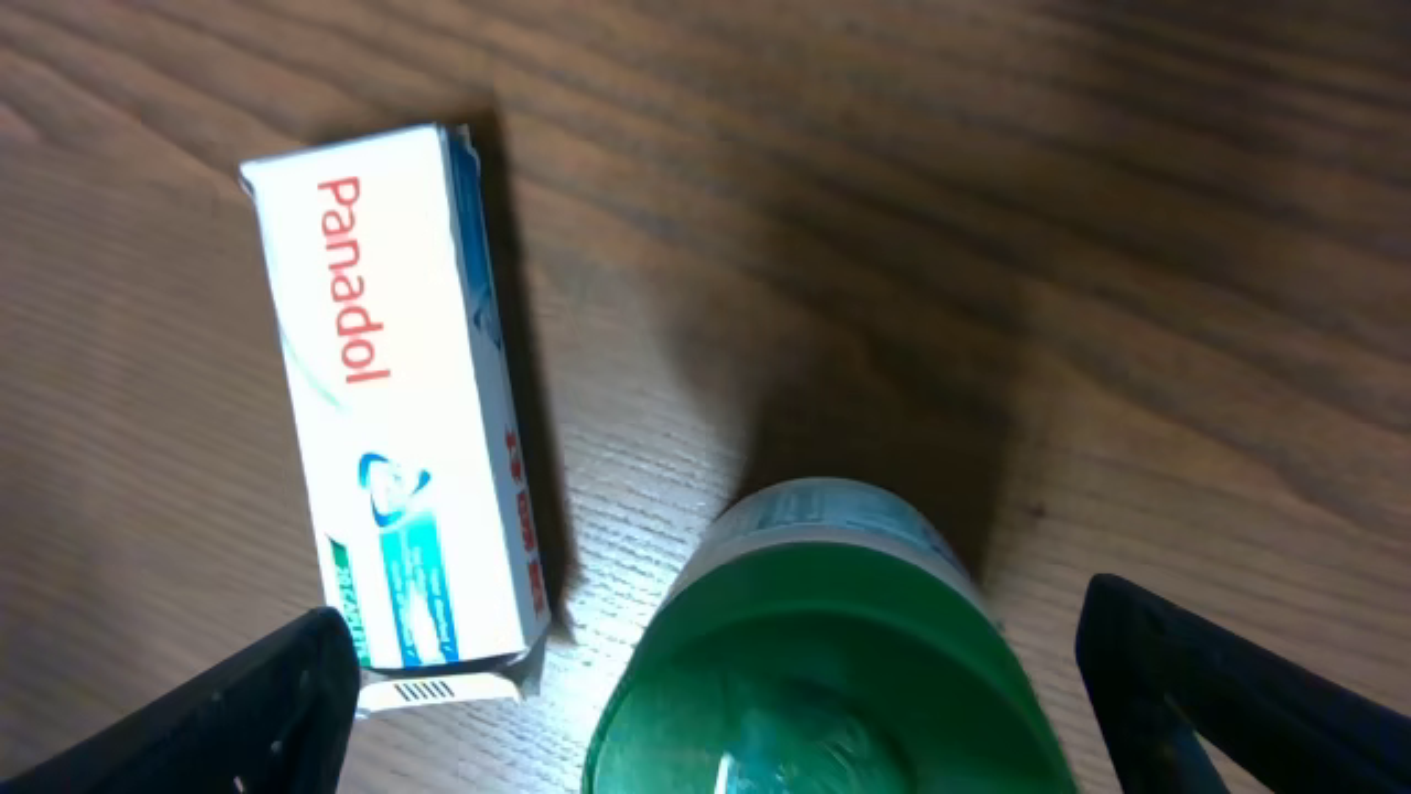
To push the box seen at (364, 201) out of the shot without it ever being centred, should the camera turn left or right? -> right
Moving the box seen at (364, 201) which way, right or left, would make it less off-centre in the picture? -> right
